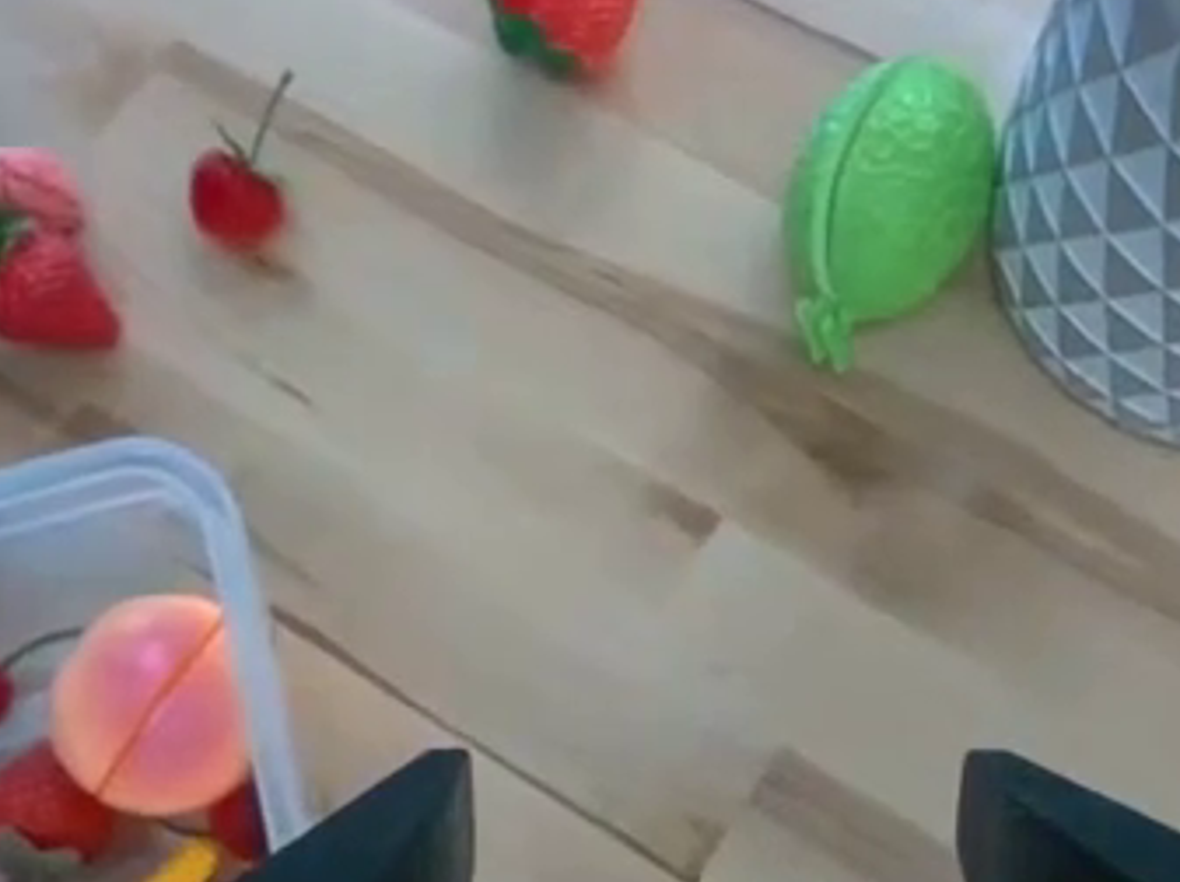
Question: If the orange round fruit seen at [148, 712] were pushed directly toward the centre of the photo, which way would it move in the image, right or left?
Answer: right

Question: Scanning the image from left to right, is the orange round fruit seen at [148, 712] passed before the green fruit seen at [891, 190]?
Answer: yes

Question: Is a right pan the correct fix for the green fruit seen at [891, 190] being off-centre?
Answer: yes

